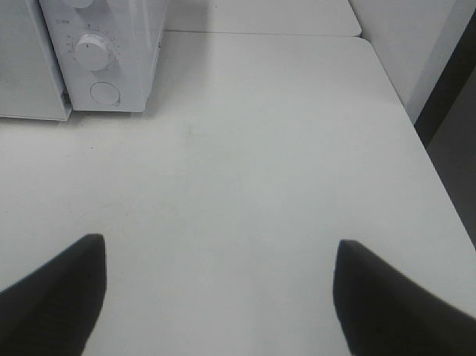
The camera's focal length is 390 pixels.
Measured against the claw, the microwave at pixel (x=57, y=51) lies left.
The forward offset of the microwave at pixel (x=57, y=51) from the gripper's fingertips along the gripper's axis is 14.2 inches.
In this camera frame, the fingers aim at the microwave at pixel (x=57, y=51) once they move up.
